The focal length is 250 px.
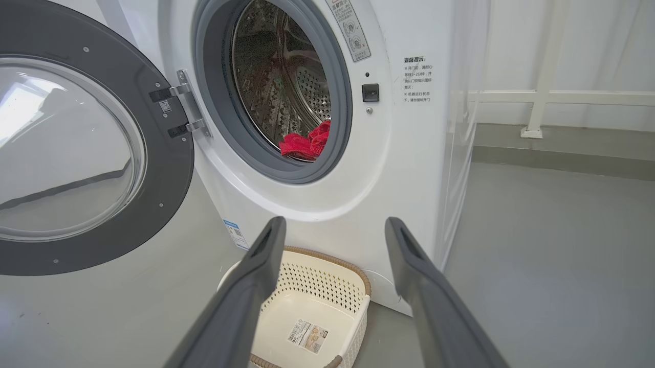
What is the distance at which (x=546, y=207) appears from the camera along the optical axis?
0.759 metres

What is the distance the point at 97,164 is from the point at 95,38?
0.214 meters

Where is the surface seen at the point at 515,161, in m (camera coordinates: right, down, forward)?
(0.739, -0.169, 0.968)

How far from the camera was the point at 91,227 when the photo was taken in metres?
0.470

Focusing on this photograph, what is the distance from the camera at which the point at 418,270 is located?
7.9 centimetres

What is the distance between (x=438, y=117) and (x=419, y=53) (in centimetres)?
7.0

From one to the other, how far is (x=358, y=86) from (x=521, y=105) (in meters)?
1.078

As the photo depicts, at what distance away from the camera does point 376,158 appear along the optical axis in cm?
36.6

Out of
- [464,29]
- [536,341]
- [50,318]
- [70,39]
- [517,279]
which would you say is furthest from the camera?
[50,318]

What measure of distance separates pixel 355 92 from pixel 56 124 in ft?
1.627

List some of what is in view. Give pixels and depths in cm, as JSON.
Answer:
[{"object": "white rail", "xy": [563, 96], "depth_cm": 89.8}]

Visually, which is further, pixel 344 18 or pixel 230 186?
pixel 230 186

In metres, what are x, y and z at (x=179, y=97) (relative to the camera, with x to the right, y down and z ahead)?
(-0.303, -0.222, 0.513)

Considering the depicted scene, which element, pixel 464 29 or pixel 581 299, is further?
pixel 581 299

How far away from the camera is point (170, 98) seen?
1.616ft

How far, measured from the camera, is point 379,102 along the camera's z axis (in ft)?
1.062

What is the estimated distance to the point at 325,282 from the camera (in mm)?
588

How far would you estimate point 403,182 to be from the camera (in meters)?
0.348
